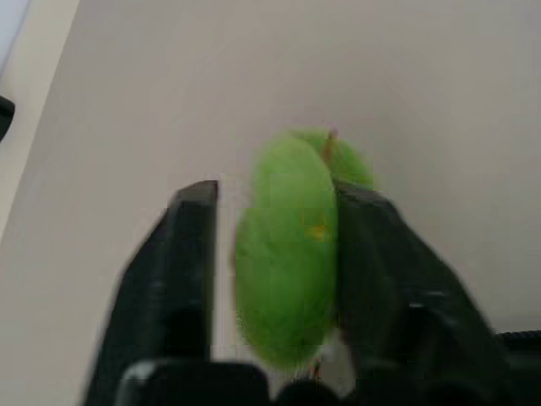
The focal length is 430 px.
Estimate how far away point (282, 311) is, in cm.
8.2
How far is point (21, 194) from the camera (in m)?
0.418
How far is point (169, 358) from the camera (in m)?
0.067
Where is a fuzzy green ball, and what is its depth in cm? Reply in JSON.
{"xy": [289, 254], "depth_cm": 8.4}
